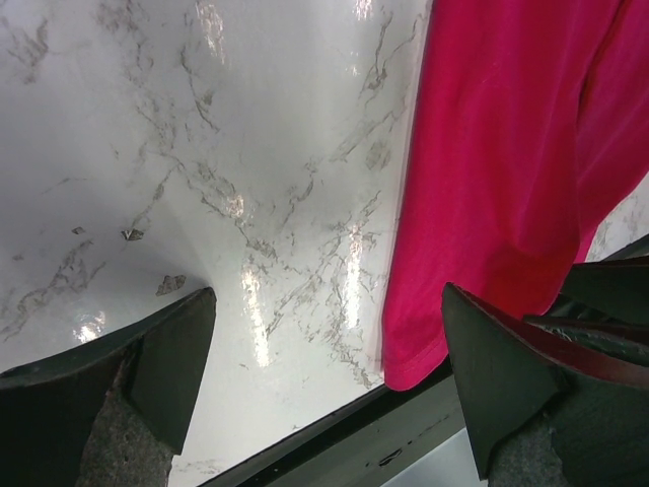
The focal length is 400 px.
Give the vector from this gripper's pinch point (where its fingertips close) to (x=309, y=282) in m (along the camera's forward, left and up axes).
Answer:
(0.029, 0.007, 0.002)

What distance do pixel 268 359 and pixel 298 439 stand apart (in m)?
0.095

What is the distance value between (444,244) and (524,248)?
2.48 inches

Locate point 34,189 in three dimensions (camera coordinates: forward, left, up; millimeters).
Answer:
(104, 78, 15)

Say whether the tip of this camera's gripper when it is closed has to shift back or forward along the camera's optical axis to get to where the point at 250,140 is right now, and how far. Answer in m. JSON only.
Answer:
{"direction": "back", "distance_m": 0.021}

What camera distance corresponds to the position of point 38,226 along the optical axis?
0.357 feet

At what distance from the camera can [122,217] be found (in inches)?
4.71

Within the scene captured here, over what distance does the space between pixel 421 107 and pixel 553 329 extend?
5.15 inches

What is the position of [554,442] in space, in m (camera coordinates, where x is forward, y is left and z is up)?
(0.075, -0.042, -0.037)

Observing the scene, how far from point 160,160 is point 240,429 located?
15.3cm

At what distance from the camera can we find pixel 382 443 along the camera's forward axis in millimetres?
313

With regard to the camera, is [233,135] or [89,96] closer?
[89,96]

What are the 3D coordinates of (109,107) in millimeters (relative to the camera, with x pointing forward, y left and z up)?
(103, 58, 36)

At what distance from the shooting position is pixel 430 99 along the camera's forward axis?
155mm

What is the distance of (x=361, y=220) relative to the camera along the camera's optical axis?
0.575ft

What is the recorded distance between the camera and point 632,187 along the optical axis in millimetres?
277

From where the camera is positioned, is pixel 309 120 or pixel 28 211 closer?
pixel 28 211

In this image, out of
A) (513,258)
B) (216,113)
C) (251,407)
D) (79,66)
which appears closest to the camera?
(79,66)

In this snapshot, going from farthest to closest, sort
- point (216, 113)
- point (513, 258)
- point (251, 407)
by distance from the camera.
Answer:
point (513, 258), point (251, 407), point (216, 113)

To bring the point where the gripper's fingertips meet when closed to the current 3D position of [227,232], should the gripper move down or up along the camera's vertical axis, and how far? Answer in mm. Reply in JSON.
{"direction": "up", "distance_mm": 23}

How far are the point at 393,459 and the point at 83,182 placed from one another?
0.329 m

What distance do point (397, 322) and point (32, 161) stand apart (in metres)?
0.179

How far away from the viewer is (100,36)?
0.095m

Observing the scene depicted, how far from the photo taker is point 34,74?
0.092m

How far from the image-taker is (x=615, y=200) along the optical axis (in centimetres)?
27.3

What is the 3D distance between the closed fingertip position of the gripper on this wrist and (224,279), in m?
0.039
